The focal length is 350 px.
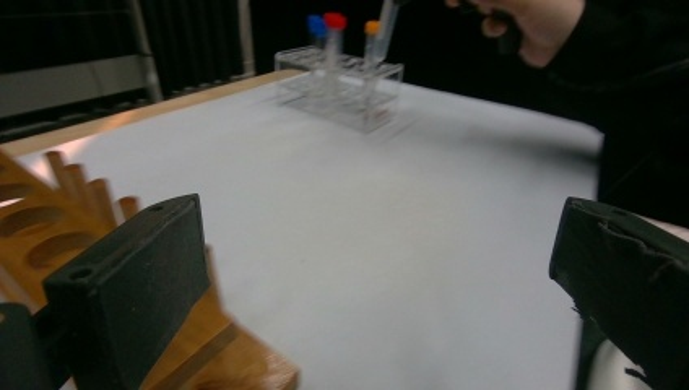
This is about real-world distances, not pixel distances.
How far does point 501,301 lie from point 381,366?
97 millimetres

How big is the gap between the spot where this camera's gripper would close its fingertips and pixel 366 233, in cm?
17.3

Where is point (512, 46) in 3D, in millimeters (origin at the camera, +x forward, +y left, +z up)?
(374, -179, 159)

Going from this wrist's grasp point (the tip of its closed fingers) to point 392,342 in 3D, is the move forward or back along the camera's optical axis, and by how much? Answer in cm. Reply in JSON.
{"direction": "forward", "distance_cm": 9.0}

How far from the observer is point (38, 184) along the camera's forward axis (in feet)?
0.557

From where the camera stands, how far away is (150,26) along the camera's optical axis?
80.48 inches

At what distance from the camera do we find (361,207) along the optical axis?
315mm

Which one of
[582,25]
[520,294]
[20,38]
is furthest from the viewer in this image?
[20,38]

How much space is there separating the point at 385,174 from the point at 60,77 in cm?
168.8

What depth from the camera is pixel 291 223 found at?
291 millimetres

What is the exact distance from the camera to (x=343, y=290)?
9.23 inches

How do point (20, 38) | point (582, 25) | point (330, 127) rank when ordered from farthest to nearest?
point (20, 38) → point (330, 127) → point (582, 25)

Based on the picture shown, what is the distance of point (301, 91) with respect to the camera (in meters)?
0.566

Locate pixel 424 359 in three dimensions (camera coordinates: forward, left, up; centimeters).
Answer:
(19.6, -4.5, -9.1)

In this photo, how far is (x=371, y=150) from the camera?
41.2cm

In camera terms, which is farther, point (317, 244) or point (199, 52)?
point (199, 52)

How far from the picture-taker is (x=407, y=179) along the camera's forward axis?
36.2 cm

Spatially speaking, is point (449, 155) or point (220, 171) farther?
point (449, 155)

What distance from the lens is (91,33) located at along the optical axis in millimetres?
1814

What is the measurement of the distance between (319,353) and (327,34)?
1.255 ft

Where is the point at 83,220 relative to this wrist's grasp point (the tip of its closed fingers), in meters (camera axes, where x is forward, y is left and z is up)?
(0.037, 0.122, -0.003)

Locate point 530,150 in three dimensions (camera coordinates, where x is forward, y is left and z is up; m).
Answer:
(0.435, -0.230, 0.056)

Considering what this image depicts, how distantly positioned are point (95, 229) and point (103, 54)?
227.0 centimetres

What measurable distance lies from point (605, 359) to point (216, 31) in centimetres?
271.2

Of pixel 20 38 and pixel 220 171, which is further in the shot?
pixel 20 38

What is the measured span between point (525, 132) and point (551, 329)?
13.31 inches

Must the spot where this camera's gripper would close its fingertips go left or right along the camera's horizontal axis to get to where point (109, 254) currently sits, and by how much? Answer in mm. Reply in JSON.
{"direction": "left", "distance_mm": 49}
